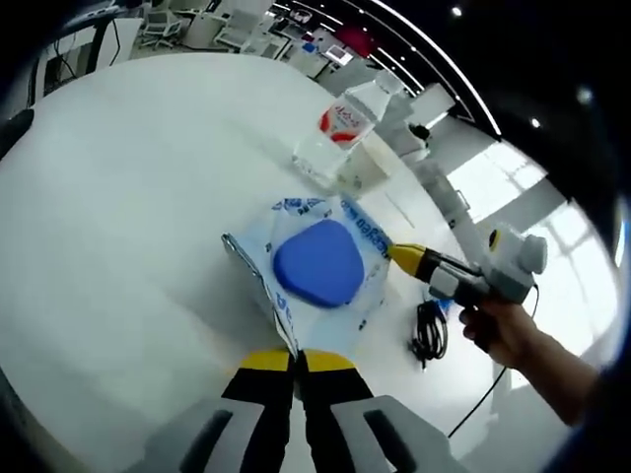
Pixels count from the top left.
- Would the spot at pixel (348, 87) be farther from the viewpoint than the spot at pixel (291, 169)?
= yes
- how far the spot at pixel (248, 222) from the spot at pixel (231, 186)
(in cm)
= 4.3
- Which of the spot at pixel (385, 222) and the spot at pixel (248, 222) is the camera farther from?
= spot at pixel (385, 222)
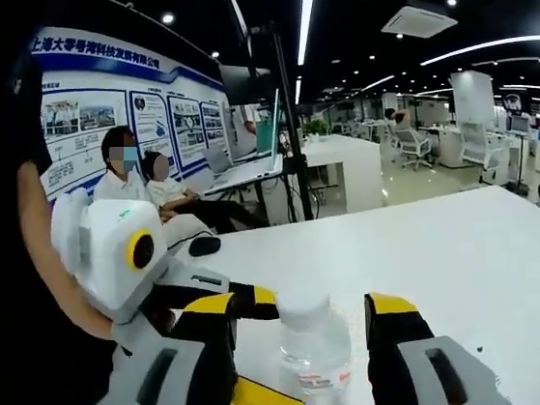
- Would the spot at pixel (217, 270) be farther from the viewpoint than the spot at pixel (232, 125)?
= no
- how far the spot at pixel (446, 290) from the spot at pixel (254, 258)
(in cm)
= 41.3
- Which of the spot at pixel (403, 309) and the spot at pixel (278, 363) is the camera farther from?
= spot at pixel (278, 363)
